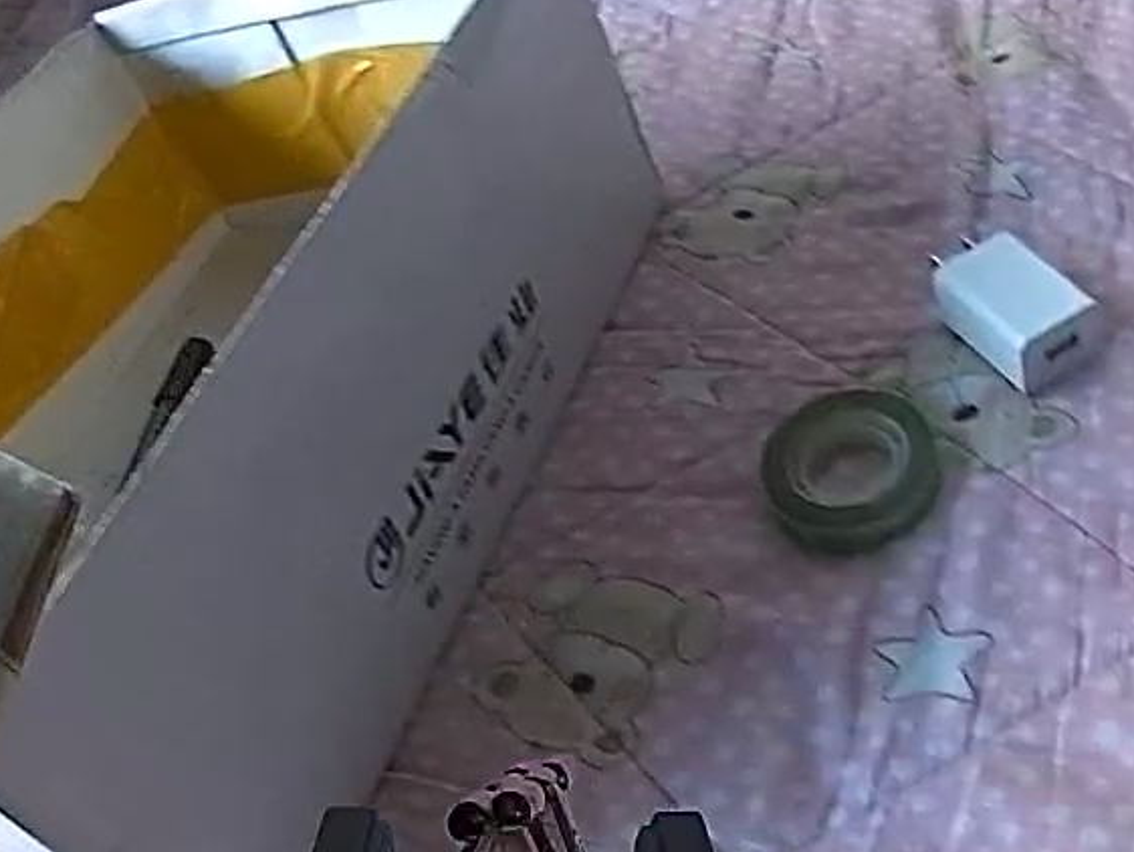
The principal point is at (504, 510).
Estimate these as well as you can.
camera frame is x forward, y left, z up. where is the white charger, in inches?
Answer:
(12.6, -5.3, 2.6)
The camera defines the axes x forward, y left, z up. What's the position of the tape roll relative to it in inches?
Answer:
(12.8, -3.6, 0.6)
